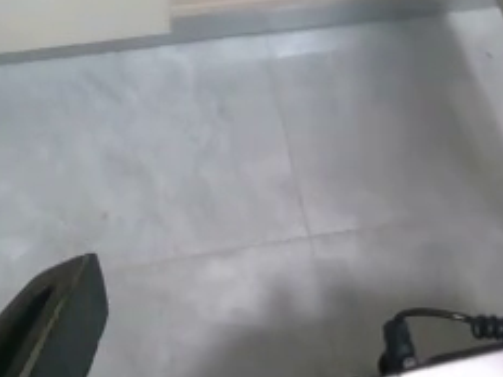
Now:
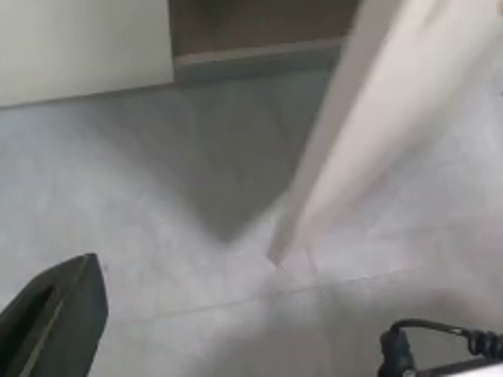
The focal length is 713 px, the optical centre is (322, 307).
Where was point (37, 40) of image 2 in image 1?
out of view
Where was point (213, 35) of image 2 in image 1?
out of view
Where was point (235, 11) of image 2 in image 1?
out of view
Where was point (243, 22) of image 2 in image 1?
out of view
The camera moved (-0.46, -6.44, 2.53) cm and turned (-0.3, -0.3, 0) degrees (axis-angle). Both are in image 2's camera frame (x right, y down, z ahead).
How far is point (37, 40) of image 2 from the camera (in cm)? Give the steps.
In image 1: out of view, so can't triangulate
Depth by eye ≈ 60.1 cm
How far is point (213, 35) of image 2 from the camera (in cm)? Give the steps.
In image 1: out of view, so can't triangulate
Depth by eye ≈ 69.7 cm
